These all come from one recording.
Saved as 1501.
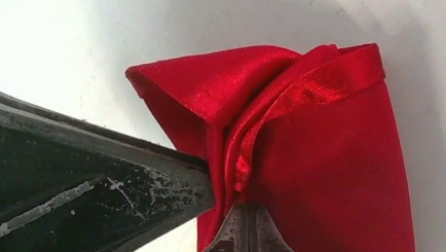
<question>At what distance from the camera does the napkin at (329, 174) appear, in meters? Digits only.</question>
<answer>0.118</answer>
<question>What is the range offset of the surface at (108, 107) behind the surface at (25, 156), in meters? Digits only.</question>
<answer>0.095</answer>
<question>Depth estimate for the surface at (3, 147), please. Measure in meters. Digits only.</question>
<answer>0.117</answer>
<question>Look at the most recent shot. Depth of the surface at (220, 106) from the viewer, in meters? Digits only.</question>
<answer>0.129</answer>
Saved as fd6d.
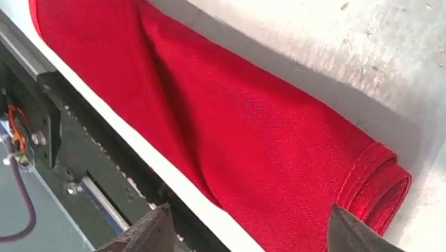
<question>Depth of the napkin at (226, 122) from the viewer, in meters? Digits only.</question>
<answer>0.210</answer>
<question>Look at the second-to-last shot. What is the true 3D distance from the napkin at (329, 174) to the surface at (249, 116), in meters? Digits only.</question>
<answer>0.027</answer>
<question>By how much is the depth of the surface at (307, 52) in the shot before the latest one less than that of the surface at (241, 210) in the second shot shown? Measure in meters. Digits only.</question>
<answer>0.090</answer>
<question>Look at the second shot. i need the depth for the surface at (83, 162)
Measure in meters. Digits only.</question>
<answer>0.383</answer>
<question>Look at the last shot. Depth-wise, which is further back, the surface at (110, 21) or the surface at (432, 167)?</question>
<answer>surface at (110, 21)</answer>
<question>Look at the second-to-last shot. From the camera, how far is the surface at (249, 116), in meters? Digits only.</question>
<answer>0.125</answer>
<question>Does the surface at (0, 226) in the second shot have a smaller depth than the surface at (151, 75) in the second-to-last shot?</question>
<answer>No</answer>
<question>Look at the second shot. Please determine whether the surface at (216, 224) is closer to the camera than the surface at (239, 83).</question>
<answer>No</answer>
